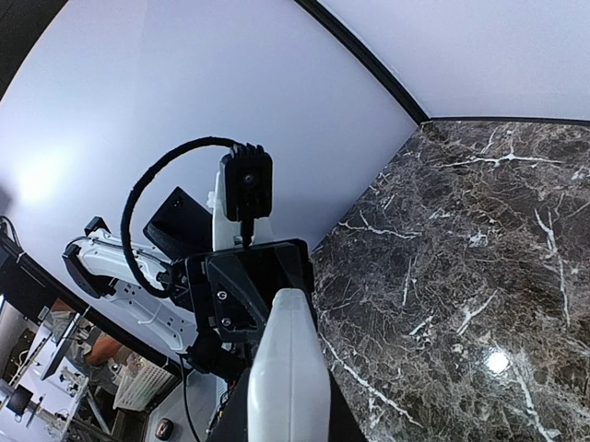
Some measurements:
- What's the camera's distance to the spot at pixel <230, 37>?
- Its depth is about 66.2 centimeters.
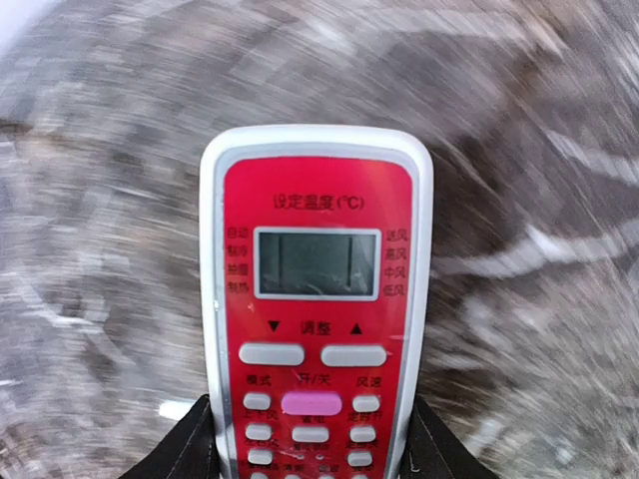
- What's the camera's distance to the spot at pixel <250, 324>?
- Its depth is about 7.7 centimeters.
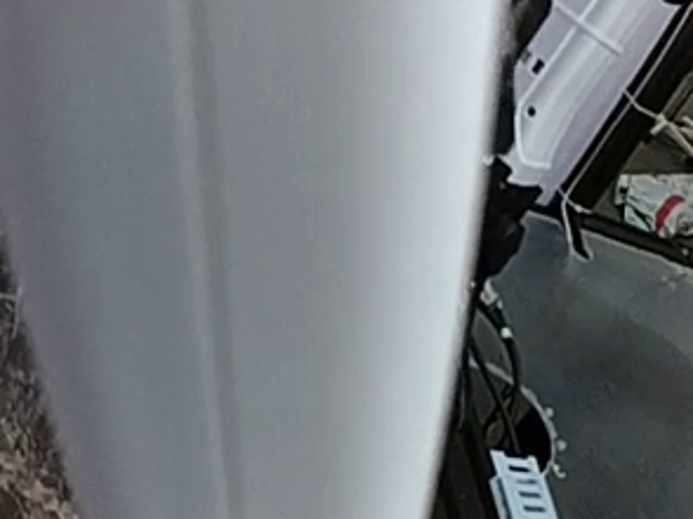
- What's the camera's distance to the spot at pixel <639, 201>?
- Its depth is about 313.5 centimeters.
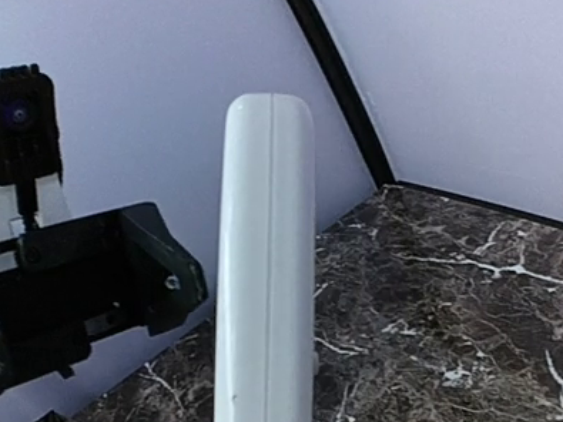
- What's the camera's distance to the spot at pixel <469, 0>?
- Its depth is about 51.0 centimeters.
